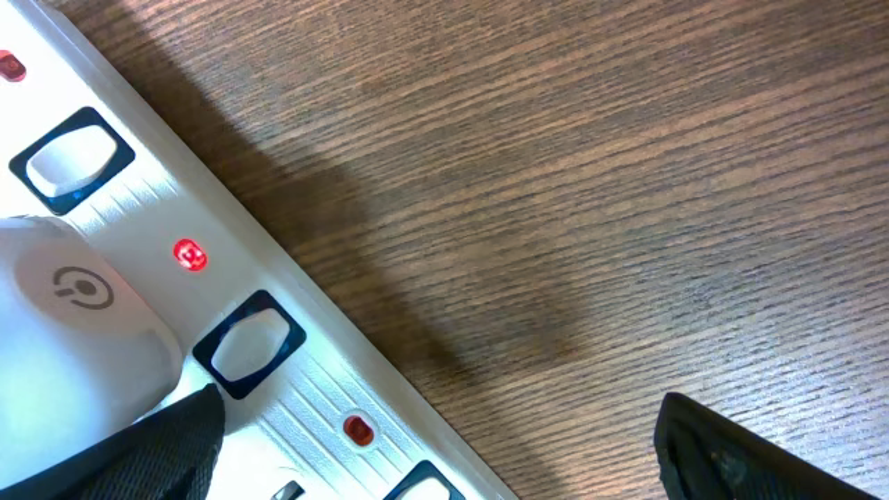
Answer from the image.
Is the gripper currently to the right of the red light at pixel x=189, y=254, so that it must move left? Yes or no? yes
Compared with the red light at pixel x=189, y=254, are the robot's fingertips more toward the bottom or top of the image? bottom
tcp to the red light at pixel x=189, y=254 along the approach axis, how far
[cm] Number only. 1.6
